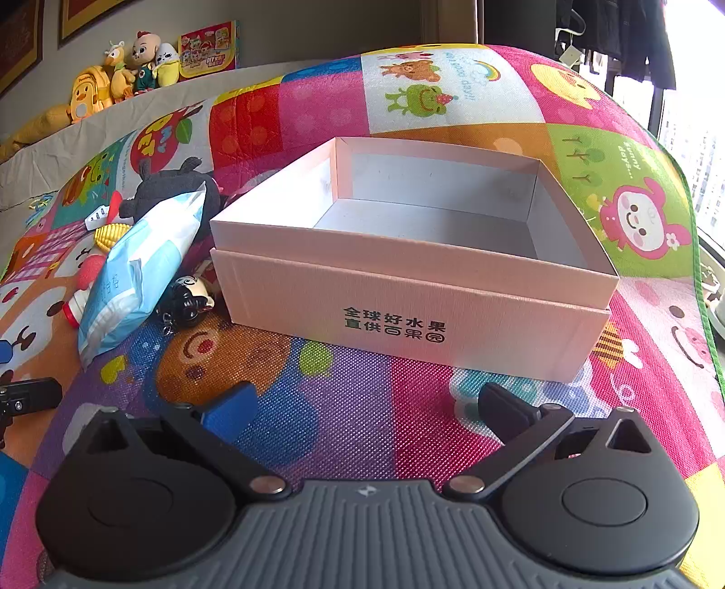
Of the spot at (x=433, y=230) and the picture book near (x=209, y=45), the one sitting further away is the picture book near (x=209, y=45).
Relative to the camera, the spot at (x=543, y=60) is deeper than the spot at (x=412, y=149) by 7.7 centimetres.
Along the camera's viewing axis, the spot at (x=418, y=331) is 16.1 centimetres out.
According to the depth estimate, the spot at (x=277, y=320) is 18.4 centimetres from the camera.
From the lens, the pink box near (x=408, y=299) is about 15.1 centimetres away.
